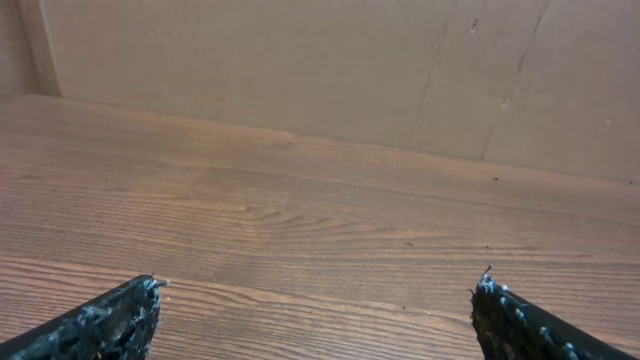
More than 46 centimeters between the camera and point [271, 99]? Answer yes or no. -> Yes
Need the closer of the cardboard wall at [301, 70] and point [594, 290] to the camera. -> Point [594, 290]
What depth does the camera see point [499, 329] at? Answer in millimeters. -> About 82 millimeters
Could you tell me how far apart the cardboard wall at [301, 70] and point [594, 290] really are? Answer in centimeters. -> About 50.8 centimeters
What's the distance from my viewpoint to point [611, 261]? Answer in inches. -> About 16.1 inches
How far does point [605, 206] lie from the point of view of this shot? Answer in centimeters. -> About 53.6 centimeters
